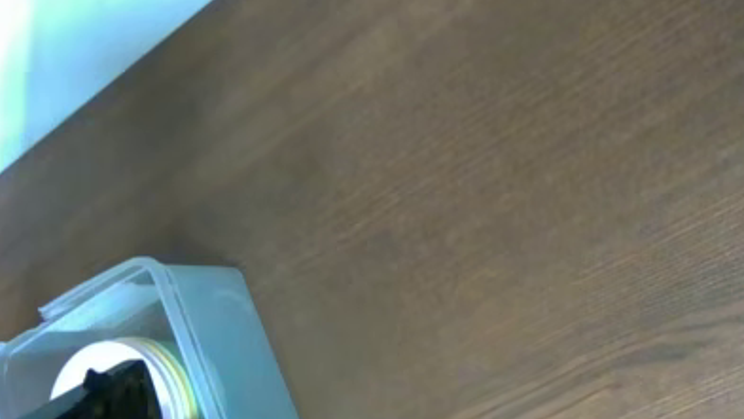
What's the sideways correction so the jaws line up with the container at (182, 306)? Roughly is fine.
left: 0.18 metres
How far must the jaws travel forward to reach the level of the container at (182, 306)? Roughly is fine.
0.25 metres
